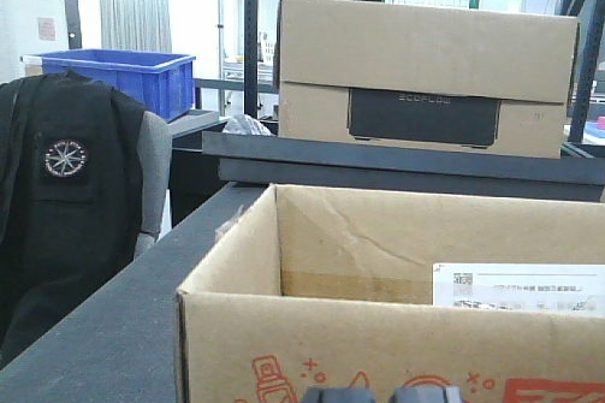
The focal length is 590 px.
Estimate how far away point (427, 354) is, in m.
0.203
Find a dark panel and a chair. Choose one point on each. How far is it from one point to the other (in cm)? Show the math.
Dark panel: pixel (423, 118), depth ≈ 97.2 cm
Chair: pixel (65, 188), depth ≈ 104.6 cm
Offset across the image ≈ 63.2 cm
Depth offset = 104.6 - 97.2 = 7.4 cm
Straight-line distance = √(offset across the image² + depth offset²) = √(63.2² + 7.4²) = 63.6 cm
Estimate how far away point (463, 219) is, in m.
0.339
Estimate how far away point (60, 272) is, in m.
1.067
